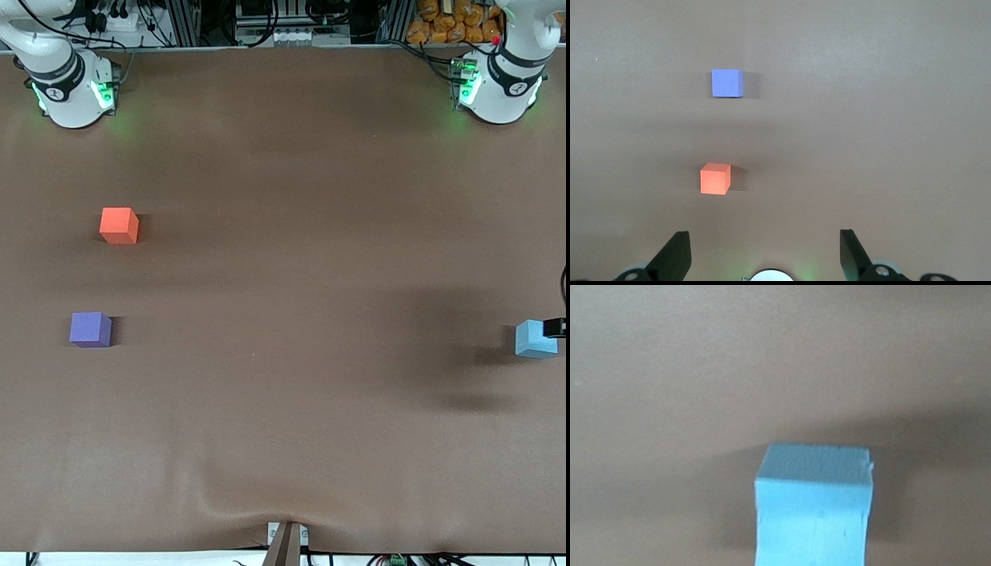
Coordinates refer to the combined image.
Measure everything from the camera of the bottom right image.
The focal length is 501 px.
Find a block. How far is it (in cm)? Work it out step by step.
Position in the image: (812, 532)
Opposite edges: (756, 514), (868, 522)
Size in the image = sqrt((868 - 756)^2 + (522 - 514)^2) = 112 px
Physical size: about 5.5 cm
Distance = focal length * physical size / size in the image = 501 * 5.5 / 112 = 24.6 cm
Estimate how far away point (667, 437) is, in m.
0.299
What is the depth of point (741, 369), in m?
0.283
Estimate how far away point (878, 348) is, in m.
0.275
